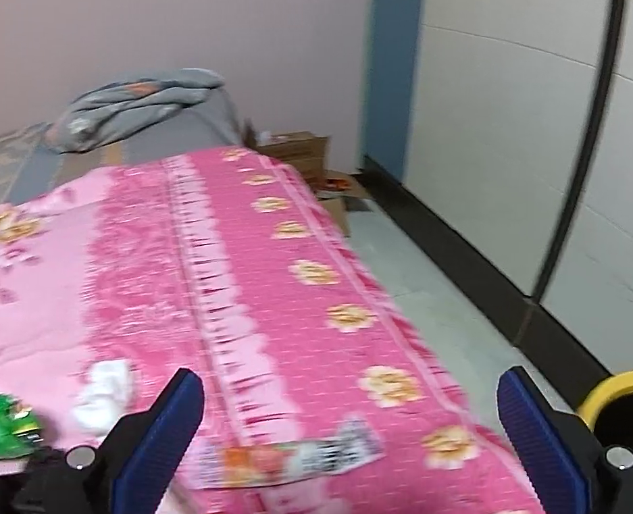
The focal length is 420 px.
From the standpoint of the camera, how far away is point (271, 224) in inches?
21.91

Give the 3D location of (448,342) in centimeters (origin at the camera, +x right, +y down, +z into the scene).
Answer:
(38.7, 25.4, 116.0)

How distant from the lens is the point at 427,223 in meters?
1.475

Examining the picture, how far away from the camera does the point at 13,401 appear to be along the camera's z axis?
247mm

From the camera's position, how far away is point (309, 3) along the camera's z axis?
143.6 centimetres

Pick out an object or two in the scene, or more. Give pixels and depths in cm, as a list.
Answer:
- pink flowered blanket [323, 292]: 44.4 cm
- flat printed wrapper [282, 458]: 25.6 cm
- crumpled white tissue [104, 394]: 28.8 cm

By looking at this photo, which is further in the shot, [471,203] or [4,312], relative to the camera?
[471,203]

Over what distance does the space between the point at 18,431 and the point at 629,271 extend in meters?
1.016

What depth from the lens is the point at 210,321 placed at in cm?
39.8

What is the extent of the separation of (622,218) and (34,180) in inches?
53.22

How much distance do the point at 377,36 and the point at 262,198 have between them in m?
1.254

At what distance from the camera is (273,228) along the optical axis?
0.549 meters

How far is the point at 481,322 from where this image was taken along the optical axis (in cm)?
122.9

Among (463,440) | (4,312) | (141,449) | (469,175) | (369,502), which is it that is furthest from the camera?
(469,175)

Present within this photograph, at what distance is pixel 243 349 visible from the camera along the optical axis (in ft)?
1.213

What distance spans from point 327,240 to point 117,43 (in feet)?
4.370

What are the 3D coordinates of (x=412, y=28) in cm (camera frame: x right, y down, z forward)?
(32.4, -81.2, 128.3)

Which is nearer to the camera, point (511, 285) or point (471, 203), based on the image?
point (511, 285)
